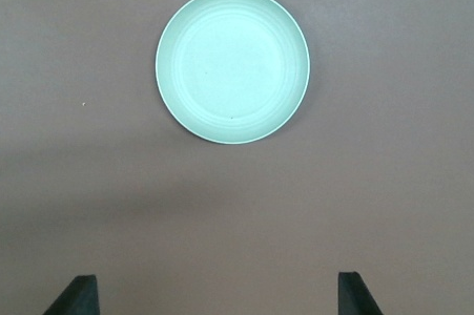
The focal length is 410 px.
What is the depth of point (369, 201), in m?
0.649
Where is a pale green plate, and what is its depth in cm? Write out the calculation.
Location: (232, 55)
Opposite edges: (156, 66), (308, 66)
Span in the image = 308 - 156 = 152 px
Physical span ~ 22.3 cm
Depth = focal length * physical span / span in the image = 410 * 22.3 / 152 = 60.2 cm
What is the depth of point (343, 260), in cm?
66.5
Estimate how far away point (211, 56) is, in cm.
60.7
